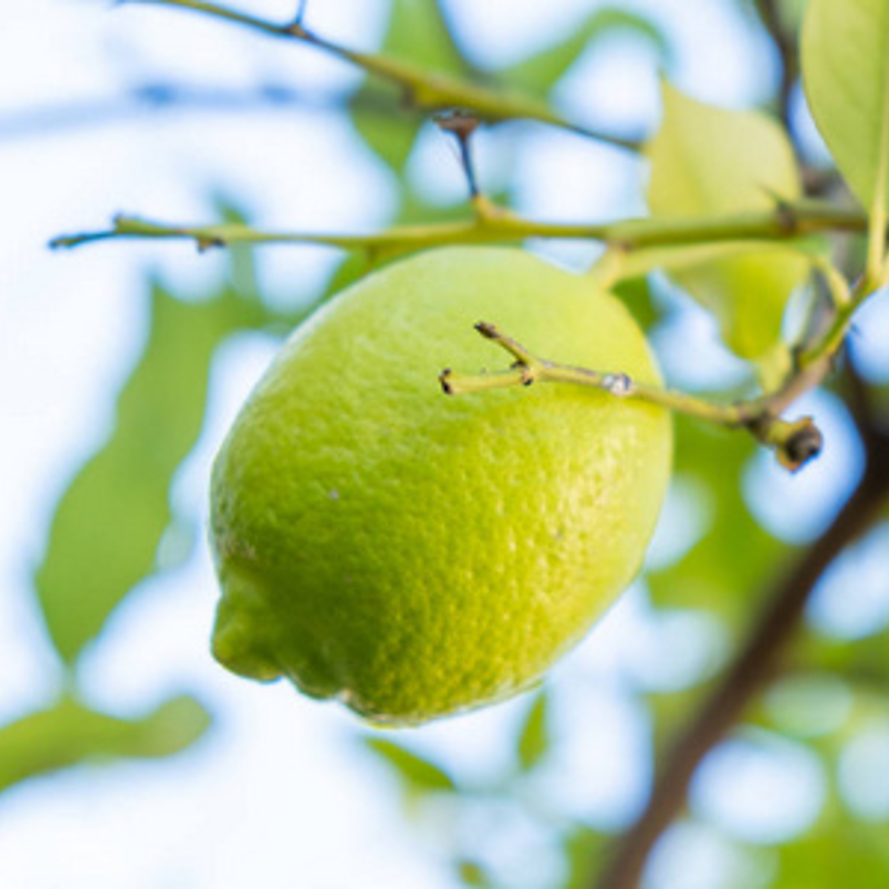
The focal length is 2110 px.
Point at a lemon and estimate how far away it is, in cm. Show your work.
Location: (437, 490)
Opposite edges: (265, 680), (603, 294)
Size in pixels = √((603 − 265)² + (680 − 294)²) = 513 px
True size ≈ 7.2 cm
Depth = focal length × true size / size in pixels = 2110 × 7.2 / 513 = 29.6 cm
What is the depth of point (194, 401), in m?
0.510
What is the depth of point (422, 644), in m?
0.294
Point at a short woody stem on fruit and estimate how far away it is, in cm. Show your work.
Location: (626, 386)
Opposite edges: (440, 374), (822, 440)
Size in pixels = √((822 − 440)² + (440 − 374)²) = 388 px
True size ≈ 5.6 cm
Depth = focal length × true size / size in pixels = 2110 × 5.6 / 388 = 30.5 cm
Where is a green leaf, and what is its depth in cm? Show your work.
Location: (131, 469)
Opposite edges: (57, 650), (229, 291)
Size in pixels = √((229 − 57)² + (650 − 291)²) = 398 px
True size ≈ 9.2 cm
Depth = focal length × true size / size in pixels = 2110 × 9.2 / 398 = 48.8 cm
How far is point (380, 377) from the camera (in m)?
0.295
